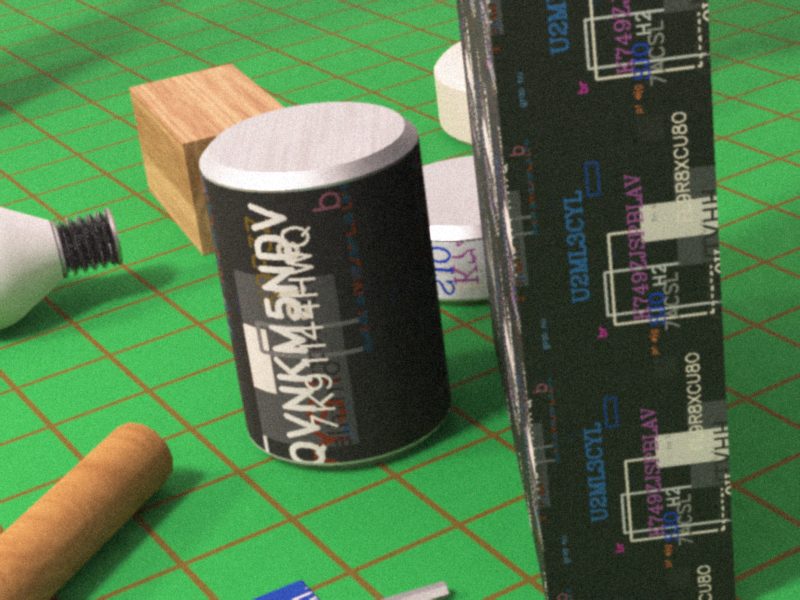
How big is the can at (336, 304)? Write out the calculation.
True size: about 12.7 cm
Endpoints: (300, 105), (365, 465)
Size in pixels = sqrt((365 - 300)^2 + (465 - 105)^2) = 366 px
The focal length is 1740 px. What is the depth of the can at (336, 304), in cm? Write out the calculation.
Depth = focal length * true size / size in pixels = 1740 * 12.7 / 366 = 60.4 cm
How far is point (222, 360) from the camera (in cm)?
68.4
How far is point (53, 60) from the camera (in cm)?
109.6
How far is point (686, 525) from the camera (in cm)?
48.8
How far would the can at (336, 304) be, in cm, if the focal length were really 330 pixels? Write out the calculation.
Depth = focal length * true size / size in pixels = 330 * 12.7 / 366 = 11.5 cm
